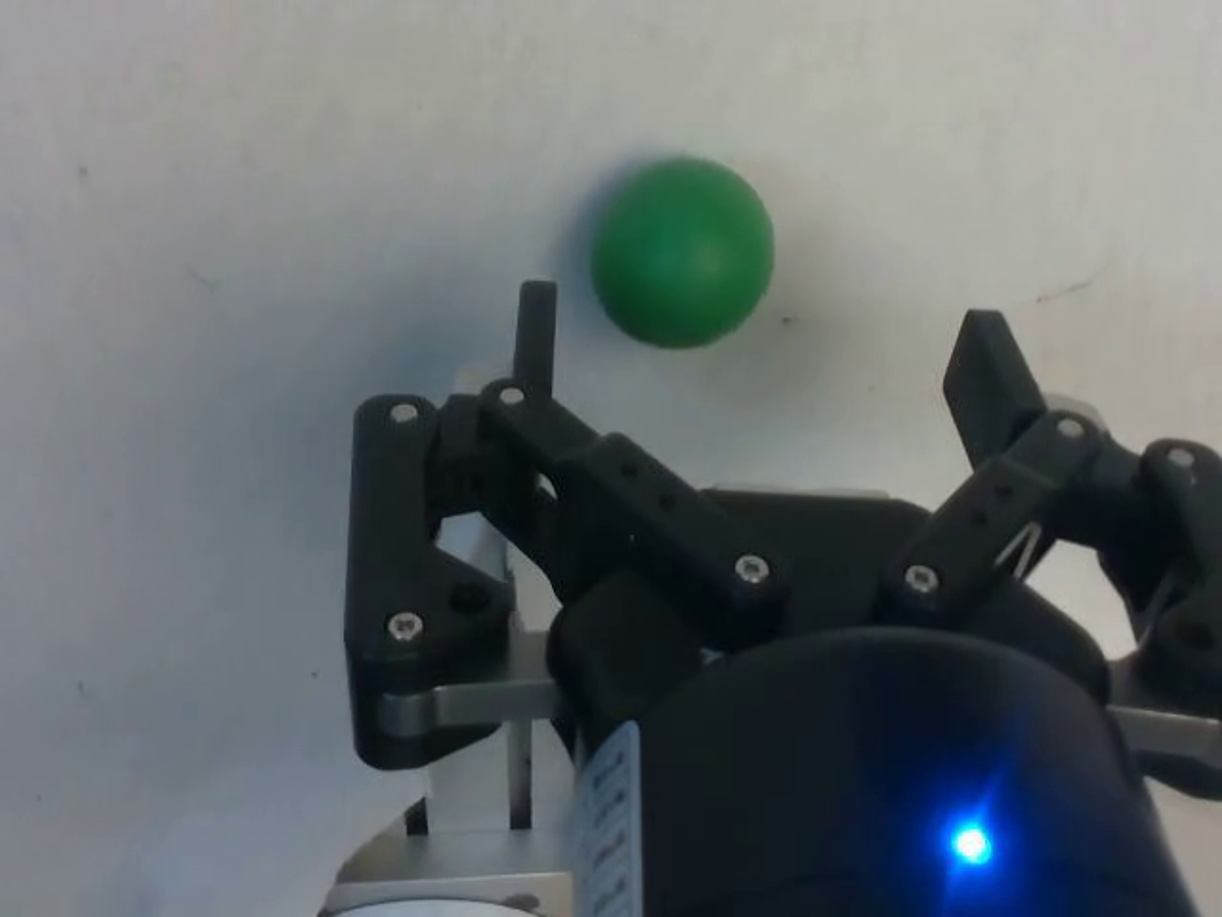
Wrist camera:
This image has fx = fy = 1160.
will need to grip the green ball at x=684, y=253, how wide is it around 1.6 inches
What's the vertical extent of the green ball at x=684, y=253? around 1.6 inches
